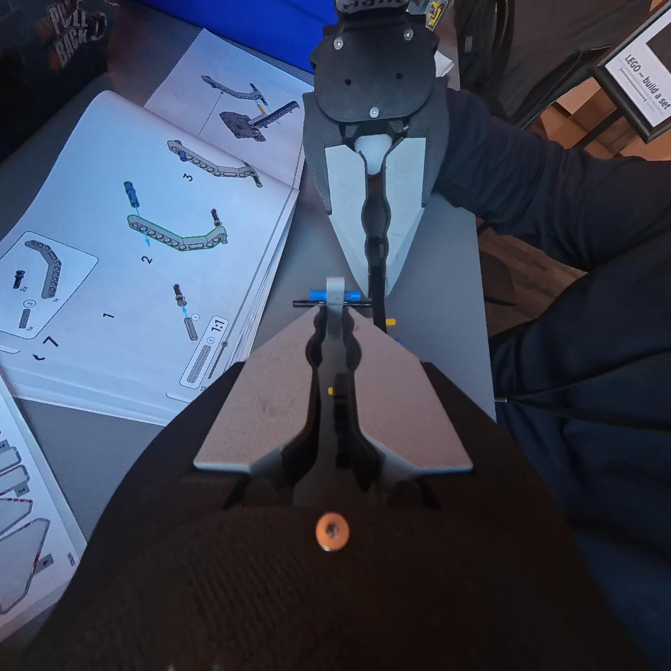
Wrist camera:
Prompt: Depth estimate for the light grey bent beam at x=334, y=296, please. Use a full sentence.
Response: In this image, the depth of the light grey bent beam at x=334, y=296 is roughly 13.0 cm.

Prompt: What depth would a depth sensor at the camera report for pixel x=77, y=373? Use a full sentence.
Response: Pixel x=77, y=373 sits 13.8 cm from the camera.

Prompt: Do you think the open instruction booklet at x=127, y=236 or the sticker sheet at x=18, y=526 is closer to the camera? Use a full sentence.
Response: Between the open instruction booklet at x=127, y=236 and the sticker sheet at x=18, y=526, the one closer to the camera is the sticker sheet.

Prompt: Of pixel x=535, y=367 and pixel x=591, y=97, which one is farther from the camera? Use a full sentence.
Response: Checking pixel x=591, y=97 against pixel x=535, y=367, the farther from the camera turns out to be pixel x=591, y=97.

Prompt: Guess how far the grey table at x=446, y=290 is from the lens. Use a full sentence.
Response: The grey table at x=446, y=290 appears at a camera distance of 28.4 cm.

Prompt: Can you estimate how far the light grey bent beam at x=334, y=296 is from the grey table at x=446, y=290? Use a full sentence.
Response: distance from the grey table at x=446, y=290 to the light grey bent beam at x=334, y=296 is roughly 19.3 cm

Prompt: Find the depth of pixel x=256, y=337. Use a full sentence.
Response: Judging by eye, pixel x=256, y=337 is 18.3 cm from the camera.

